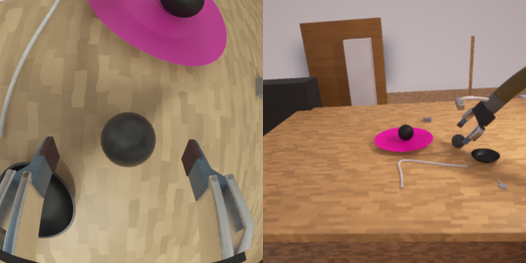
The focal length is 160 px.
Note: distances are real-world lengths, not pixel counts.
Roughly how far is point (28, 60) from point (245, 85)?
0.382 m

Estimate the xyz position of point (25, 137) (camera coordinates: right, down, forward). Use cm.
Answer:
(-12.5, 0.8, 15.7)

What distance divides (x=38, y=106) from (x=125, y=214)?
177 millimetres

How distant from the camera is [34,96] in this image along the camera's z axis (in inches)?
6.28

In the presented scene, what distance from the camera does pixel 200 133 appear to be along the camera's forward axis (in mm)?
220

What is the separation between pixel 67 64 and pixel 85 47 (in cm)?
3.2

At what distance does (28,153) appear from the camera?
0.158 meters

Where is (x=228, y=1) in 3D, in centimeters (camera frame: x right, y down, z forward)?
(27.4, -34.7, 26.2)

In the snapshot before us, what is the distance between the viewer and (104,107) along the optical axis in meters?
0.183

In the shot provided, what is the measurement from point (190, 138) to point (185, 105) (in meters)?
0.047

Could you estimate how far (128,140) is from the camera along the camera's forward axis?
0.436 feet

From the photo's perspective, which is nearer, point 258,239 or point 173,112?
point 173,112

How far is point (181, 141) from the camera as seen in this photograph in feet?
0.692

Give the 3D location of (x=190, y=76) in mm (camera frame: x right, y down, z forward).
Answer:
(89, -82, 215)

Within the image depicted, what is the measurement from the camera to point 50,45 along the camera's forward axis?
0.531ft

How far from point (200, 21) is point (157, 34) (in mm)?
113

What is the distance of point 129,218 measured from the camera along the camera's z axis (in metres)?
0.193

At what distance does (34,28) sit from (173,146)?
0.254m

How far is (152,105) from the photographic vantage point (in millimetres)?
199
